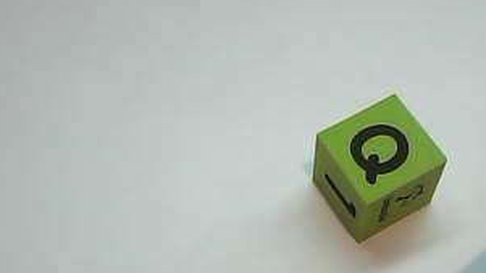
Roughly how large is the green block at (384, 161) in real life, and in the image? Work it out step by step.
Physical span ≈ 6.7 cm
Opposite edges: (325, 195), (428, 137)
Span in pixels = √((428 − 325)² + (195 − 137)²) = 118 px
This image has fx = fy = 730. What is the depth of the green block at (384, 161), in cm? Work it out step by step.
Distance = focal length × physical span ÷ span in pixels = 730 × 6.7 ÷ 118 = 41.4 cm
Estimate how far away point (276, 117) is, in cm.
46.4
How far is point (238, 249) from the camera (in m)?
0.42
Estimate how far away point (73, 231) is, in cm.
42.6
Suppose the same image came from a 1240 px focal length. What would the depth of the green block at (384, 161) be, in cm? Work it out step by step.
Distance = focal length × physical span ÷ span in pixels = 1240 × 6.7 ÷ 118 = 70.4 cm
